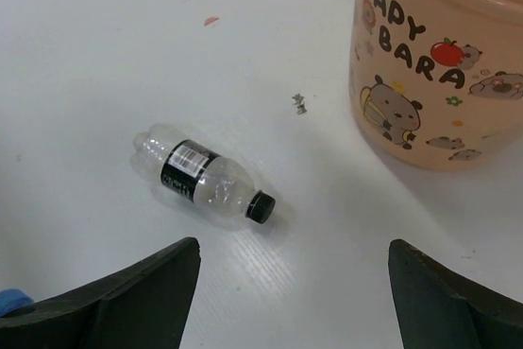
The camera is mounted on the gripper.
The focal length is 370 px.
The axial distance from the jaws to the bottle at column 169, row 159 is 18.3 centimetres.
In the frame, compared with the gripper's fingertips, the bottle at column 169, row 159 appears higher.
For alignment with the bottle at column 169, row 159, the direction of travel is left.
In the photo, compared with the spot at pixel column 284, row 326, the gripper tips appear higher.
